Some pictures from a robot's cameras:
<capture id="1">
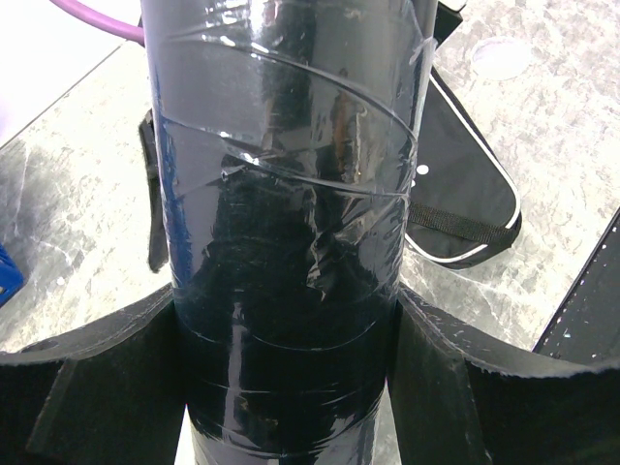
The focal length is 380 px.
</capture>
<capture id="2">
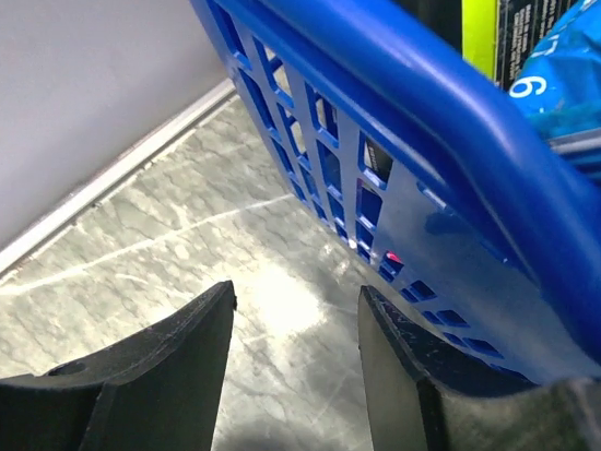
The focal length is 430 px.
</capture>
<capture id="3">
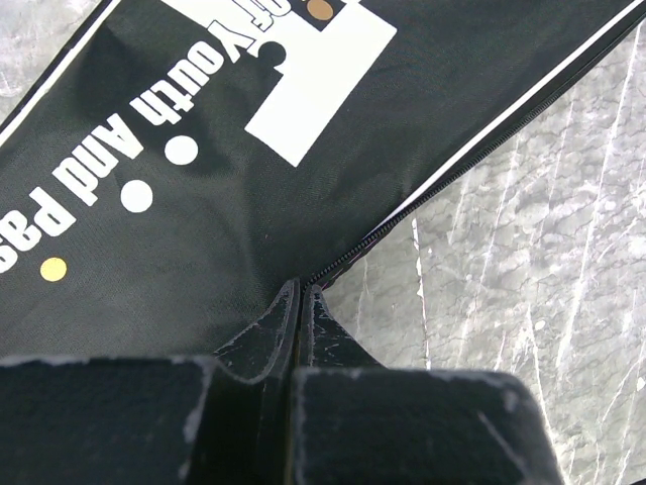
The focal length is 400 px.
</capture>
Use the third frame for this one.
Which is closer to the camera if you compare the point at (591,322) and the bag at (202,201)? The bag at (202,201).
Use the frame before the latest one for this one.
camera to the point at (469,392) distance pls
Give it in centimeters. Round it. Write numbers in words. Six centimetres.
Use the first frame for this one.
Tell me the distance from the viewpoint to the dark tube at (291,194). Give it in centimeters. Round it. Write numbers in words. Eight centimetres.
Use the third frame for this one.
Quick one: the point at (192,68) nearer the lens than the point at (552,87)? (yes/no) Yes.
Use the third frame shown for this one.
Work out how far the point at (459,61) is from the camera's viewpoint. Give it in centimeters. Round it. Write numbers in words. Twenty centimetres.
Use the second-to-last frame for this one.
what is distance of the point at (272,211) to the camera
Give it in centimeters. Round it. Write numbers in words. Twenty-six centimetres.
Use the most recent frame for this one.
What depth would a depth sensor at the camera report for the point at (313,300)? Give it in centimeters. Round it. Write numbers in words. Twelve centimetres.
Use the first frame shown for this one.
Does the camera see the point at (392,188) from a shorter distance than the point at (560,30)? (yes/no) Yes.
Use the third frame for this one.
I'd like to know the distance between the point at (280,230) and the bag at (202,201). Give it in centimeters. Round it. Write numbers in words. Four centimetres.
